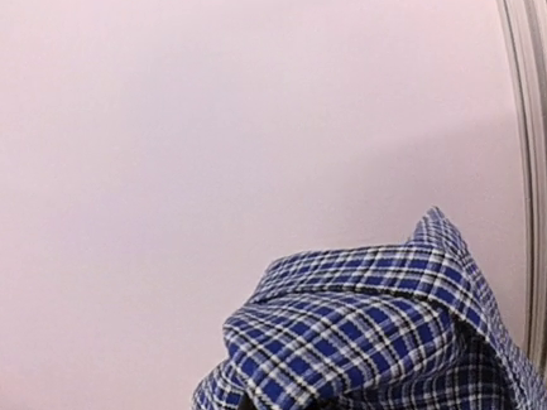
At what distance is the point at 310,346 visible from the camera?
0.278ft

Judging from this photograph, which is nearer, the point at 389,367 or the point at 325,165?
the point at 389,367

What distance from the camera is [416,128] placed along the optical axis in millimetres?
329

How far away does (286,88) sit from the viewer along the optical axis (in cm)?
33.0

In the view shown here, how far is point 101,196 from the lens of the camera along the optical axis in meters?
0.407

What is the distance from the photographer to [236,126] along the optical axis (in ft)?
1.155

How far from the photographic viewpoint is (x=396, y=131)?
333 mm

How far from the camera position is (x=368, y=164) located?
350 millimetres

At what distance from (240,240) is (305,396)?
1.083 ft

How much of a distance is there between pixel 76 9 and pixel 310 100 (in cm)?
22.0

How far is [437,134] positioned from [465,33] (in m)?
0.085

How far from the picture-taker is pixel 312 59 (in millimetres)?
316

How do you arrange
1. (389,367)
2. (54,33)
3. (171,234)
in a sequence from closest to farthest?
(389,367), (54,33), (171,234)

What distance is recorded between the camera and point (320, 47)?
31.1 cm

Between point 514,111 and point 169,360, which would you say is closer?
point 514,111

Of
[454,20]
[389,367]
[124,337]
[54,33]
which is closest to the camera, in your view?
[389,367]

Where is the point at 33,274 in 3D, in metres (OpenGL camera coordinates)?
(-0.305, -0.094, -0.485)

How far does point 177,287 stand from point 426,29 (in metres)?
0.346

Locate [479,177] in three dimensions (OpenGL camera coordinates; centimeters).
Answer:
(17.7, 2.1, -34.0)

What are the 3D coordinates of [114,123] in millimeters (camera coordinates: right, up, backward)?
(-145, 73, -367)

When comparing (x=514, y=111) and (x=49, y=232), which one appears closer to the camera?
(x=514, y=111)

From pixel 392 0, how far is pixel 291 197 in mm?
185

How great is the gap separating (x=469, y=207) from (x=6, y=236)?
51.9 centimetres
